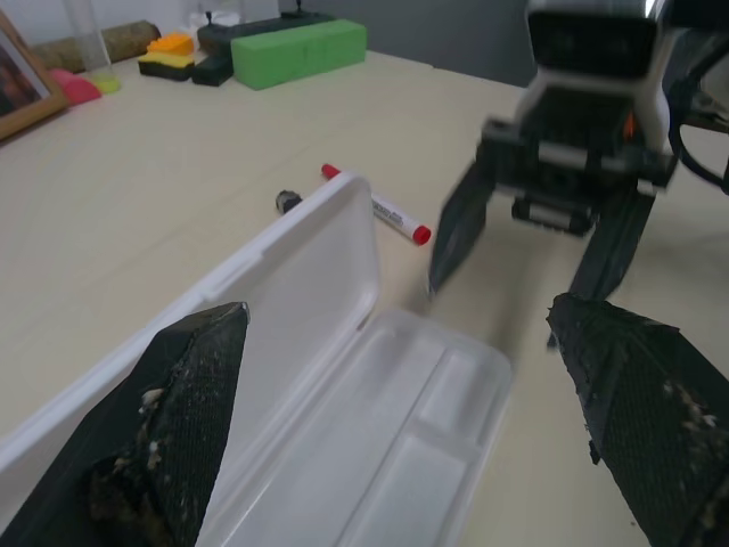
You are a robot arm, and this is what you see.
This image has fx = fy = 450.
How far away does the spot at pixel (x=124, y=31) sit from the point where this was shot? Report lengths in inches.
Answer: 24.0
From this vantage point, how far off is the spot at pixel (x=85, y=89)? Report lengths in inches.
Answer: 20.0
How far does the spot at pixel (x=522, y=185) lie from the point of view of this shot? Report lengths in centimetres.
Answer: 19.4
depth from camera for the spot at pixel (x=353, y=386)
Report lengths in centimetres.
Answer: 24.1
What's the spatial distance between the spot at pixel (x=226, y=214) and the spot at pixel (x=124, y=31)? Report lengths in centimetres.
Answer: 44.4
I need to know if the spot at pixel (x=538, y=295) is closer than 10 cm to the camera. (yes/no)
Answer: No
